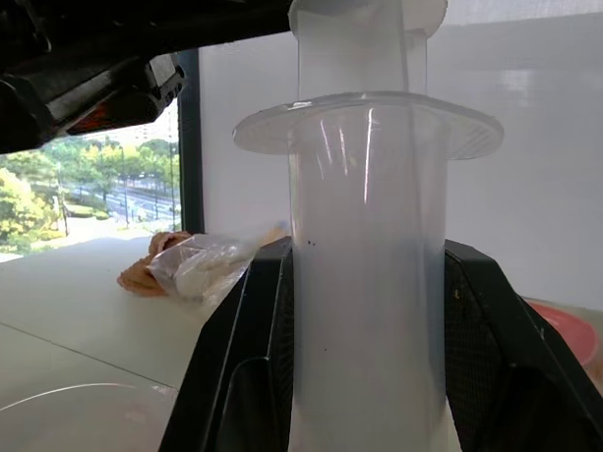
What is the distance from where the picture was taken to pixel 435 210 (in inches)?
3.21

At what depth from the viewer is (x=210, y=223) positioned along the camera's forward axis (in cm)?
84.5

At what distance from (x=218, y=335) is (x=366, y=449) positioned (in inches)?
1.70

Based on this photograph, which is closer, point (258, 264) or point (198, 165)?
point (258, 264)

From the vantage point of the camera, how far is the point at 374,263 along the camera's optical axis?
0.078 metres

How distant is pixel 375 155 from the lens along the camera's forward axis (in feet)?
0.257

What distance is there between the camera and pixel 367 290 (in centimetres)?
7.9

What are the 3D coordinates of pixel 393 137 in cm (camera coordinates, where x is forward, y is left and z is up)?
(7.8, -1.9, 1.8)

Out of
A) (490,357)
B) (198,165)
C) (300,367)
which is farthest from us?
(198,165)

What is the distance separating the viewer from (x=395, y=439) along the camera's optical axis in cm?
8.0

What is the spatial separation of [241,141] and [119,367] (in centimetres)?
34.5

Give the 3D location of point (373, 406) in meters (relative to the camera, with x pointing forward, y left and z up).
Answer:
(0.081, -0.015, -0.038)

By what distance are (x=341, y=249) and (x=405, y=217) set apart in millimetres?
14

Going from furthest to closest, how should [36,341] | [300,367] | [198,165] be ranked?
[198,165] → [36,341] → [300,367]

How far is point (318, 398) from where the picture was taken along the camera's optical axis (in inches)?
3.30

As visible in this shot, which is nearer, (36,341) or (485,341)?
(485,341)

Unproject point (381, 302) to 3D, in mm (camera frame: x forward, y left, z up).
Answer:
(78, -16, -15)

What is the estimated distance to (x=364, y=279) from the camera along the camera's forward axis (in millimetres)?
79

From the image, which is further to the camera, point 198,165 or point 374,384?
point 198,165

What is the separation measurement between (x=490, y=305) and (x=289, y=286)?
39mm

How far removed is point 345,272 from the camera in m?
0.080
